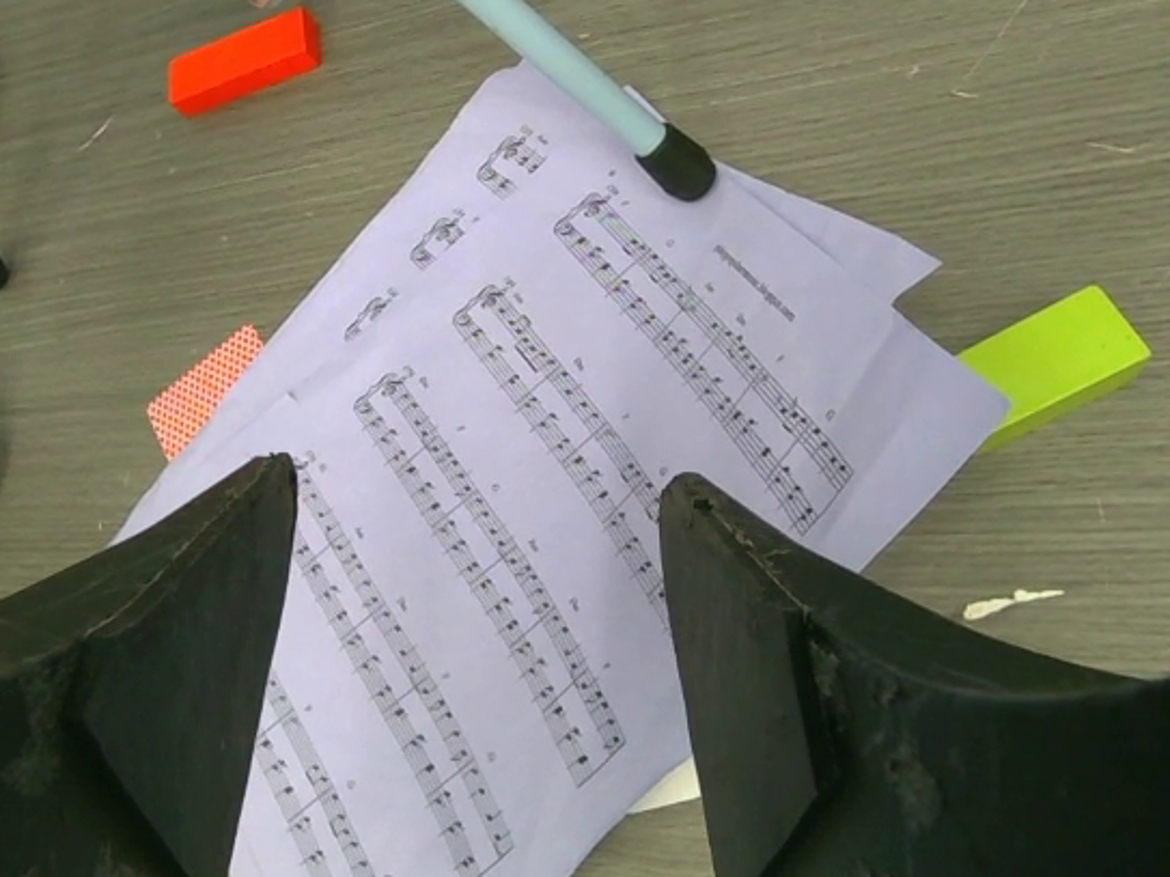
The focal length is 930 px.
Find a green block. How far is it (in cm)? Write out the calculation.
Location: (1071, 352)
Edges: (1025, 320), (1071, 411)
Size in the image = √((1071 - 1025)² + (411 - 320)²) = 102 px
Physical size ≈ 2.9 cm
Distance = focal length · physical size / size in the image = 930 · 2.9 / 102 = 26.4 cm
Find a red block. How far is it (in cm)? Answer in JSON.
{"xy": [259, 54], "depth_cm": 42.3}
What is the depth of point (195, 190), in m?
0.43
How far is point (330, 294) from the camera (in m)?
0.38
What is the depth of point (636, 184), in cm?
34.0
